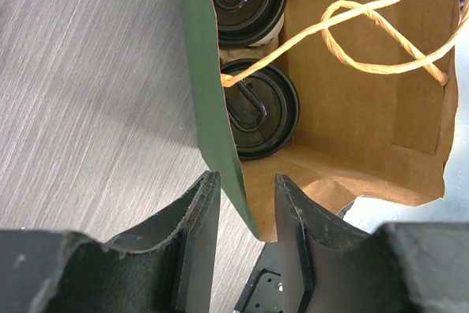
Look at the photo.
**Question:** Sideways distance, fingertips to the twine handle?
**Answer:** That's 1.8 inches right.

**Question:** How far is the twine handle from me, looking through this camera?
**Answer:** 4.8 inches from the camera.

